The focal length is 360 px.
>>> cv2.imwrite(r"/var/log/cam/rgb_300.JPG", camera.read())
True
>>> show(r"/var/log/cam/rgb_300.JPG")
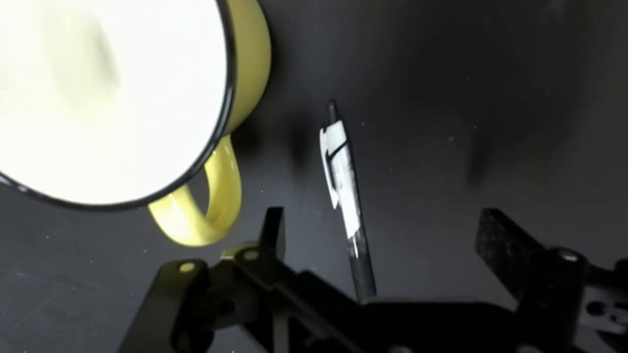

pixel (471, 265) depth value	0.214 metres
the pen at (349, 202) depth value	0.197 metres
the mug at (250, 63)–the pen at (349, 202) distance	0.093 metres
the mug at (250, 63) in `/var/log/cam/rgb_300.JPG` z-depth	0.137 metres
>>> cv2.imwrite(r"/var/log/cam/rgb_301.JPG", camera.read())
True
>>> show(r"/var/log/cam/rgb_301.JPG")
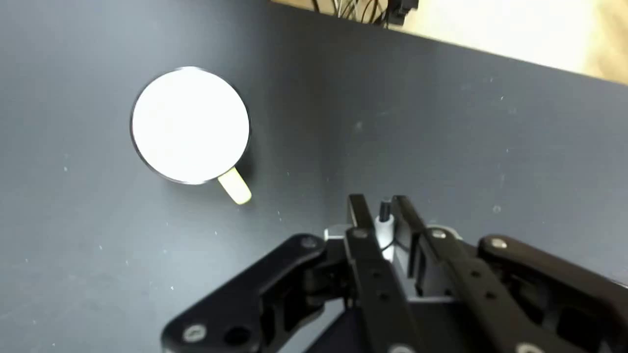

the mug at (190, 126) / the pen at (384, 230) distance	0.208 metres
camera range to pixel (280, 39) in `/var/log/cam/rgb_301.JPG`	0.398 metres
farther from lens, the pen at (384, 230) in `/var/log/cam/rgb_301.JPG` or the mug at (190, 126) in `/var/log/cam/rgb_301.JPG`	The mug
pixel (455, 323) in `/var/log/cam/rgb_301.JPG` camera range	0.089 metres
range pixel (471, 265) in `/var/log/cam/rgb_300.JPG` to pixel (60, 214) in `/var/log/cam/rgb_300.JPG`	0.248 metres
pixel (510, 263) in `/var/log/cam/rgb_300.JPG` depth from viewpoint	0.134 metres
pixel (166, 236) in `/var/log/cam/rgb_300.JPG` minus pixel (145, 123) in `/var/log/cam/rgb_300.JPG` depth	0.106 metres
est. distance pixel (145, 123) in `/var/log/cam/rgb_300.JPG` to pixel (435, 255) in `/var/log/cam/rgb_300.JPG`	0.171 metres
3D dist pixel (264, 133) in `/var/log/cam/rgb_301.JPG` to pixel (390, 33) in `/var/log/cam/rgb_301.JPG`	0.191 metres
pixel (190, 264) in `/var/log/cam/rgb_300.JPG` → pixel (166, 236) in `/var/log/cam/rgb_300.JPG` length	0.123 metres
